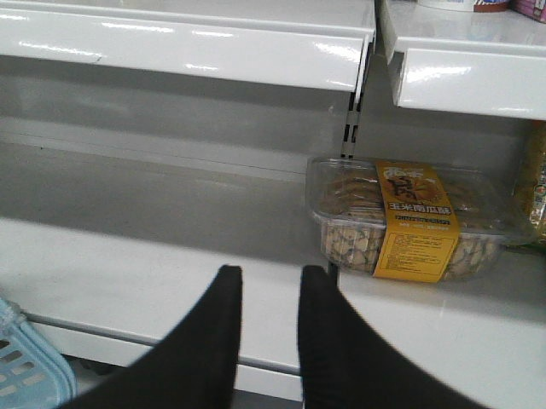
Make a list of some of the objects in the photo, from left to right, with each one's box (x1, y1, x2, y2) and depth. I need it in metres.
1. light blue plastic basket: [0, 298, 77, 409]; 0.412 m
2. clear plastic cookie container: [306, 158, 533, 279]; 0.491 m

